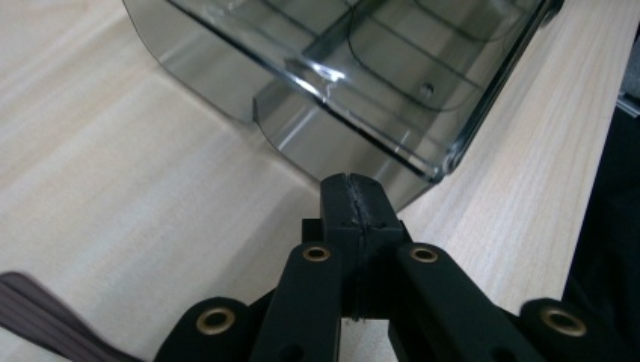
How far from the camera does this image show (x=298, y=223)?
0.123m

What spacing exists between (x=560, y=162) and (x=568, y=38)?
92 millimetres

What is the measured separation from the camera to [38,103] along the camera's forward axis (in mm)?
126

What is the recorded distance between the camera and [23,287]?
3.97 inches

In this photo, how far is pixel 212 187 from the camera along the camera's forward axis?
4.86 inches

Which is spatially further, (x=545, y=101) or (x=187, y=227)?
(x=545, y=101)

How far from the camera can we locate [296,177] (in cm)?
13.1

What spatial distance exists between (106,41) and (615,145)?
1.320 ft

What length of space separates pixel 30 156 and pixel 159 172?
0.045 m

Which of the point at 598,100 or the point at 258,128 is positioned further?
the point at 598,100

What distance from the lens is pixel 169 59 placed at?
0.132 m

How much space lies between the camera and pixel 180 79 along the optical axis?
13.8 centimetres

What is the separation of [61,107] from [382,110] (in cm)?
13.1

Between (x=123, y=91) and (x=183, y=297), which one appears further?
(x=123, y=91)

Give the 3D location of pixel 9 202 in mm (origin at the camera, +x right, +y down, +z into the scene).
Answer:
(-105, 7, 110)

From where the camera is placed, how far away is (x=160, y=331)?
10.3 centimetres

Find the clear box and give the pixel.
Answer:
(355, 68)

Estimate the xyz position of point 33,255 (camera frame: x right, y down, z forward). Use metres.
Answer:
(-0.093, 0.024, 0.105)
